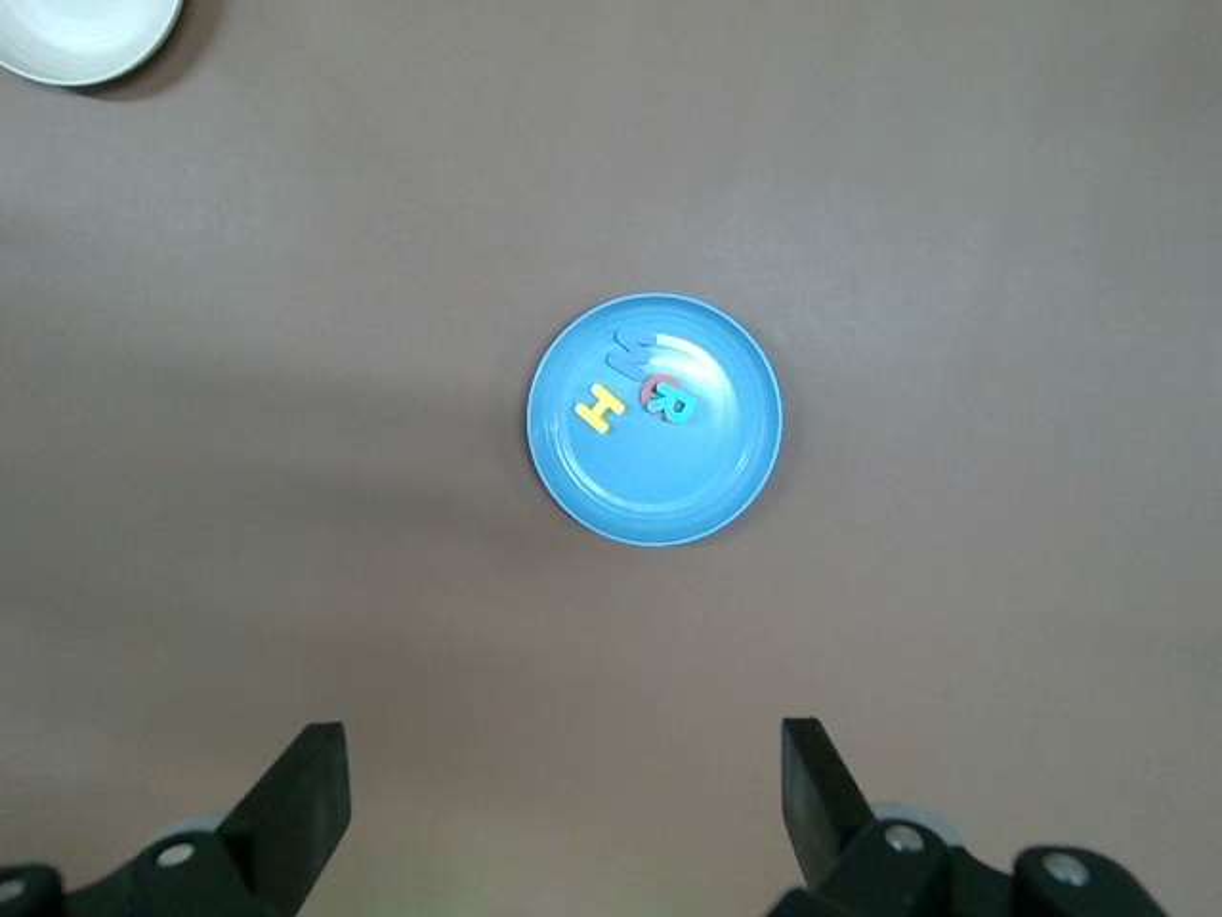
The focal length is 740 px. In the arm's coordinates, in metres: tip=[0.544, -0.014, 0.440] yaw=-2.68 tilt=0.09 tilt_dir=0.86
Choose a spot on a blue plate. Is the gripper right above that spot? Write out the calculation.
Blue plate: at (655, 425)
Going straight down, the gripper lands at: (642, 453)
Error right in the picture ≈ 0.010 m
Error up in the picture ≈ 0.023 m
Picture right, in the arm's axes = (cos(yaw), sin(yaw)) = (cos(-2.68), sin(-2.68)) = (-0.895, -0.445)
Picture up, in the arm's axes = (-sin(yaw), cos(yaw)) = (0.445, -0.895)
Move = error right * picture right + error up * picture up = 0.010 * (-0.895, -0.445) + 0.023 * (0.445, -0.895) = (0.001, -0.025) m
New position = tip + move = (0.544, -0.014) + (0.001, -0.025) = (0.545, -0.039) m
Length of the move = sqrt(0.001^2 + (-0.025)^2) = 0.025 m
Lined up (within 0.02 m)? 0.025 >= 0.02, so no
